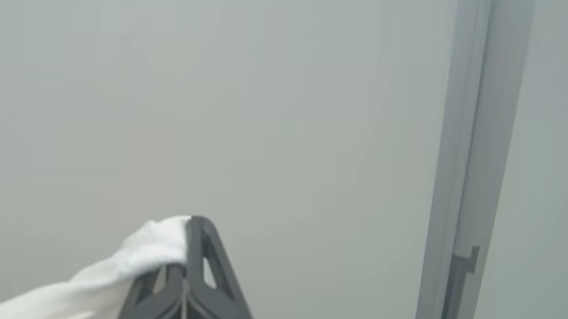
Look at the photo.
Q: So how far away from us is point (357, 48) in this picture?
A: 16.5 inches
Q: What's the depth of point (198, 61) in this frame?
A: 16.9 inches
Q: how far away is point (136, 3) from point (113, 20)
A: 1.2 inches
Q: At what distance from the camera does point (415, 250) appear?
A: 18.8 inches
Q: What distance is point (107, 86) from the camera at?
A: 17.4 inches
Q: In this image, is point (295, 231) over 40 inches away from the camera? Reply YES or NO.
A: NO
